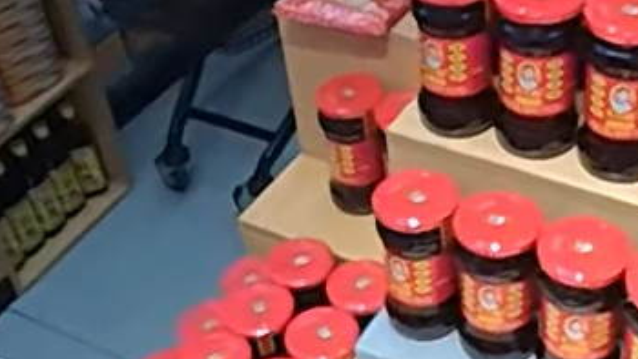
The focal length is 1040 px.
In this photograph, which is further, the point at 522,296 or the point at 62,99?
the point at 62,99

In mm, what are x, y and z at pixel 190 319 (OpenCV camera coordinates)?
(-127, 139, 1042)

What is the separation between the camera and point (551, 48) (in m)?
0.752

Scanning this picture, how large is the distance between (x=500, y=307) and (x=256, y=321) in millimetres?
267

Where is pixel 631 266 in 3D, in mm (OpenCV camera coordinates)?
(221, 62, 725)

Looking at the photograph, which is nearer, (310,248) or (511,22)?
(511,22)

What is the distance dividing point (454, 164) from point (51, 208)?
1.858 metres

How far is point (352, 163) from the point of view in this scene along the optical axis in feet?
3.431

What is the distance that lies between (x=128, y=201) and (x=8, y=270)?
0.424 metres

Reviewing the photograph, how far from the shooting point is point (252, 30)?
2838 millimetres

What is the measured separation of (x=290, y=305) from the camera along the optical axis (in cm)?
98.1

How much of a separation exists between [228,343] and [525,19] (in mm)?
424

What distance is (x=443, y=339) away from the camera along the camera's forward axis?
2.847 ft

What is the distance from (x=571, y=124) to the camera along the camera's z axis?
790 millimetres

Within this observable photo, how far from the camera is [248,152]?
2.550 metres

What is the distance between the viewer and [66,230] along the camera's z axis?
2.584 meters

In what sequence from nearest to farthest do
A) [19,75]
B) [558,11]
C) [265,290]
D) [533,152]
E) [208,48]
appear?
[558,11], [533,152], [265,290], [19,75], [208,48]

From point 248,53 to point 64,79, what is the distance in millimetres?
652

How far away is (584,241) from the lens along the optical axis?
745 mm

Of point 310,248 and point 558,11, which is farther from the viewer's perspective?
point 310,248

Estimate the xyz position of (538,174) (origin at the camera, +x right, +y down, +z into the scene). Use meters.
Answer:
(0.174, -0.004, 0.816)

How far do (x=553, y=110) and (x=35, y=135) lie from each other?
1830 millimetres

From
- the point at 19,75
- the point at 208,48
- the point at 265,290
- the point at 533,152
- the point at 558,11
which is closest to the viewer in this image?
the point at 558,11
